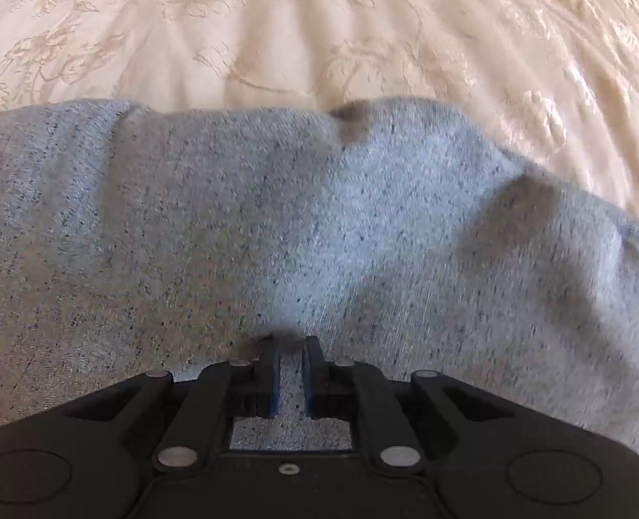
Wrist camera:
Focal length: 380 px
[INFO] closest to lens, the surface at (313, 259) or the surface at (251, 57): the surface at (313, 259)
[INFO] the surface at (183, 75) distance from viewpoint: 208mm
[INFO] real distance the surface at (183, 75) to the surface at (34, 217): 127mm
[INFO] measured depth of the surface at (352, 148): 163mm
[INFO] the surface at (515, 156) depth value: 175mm
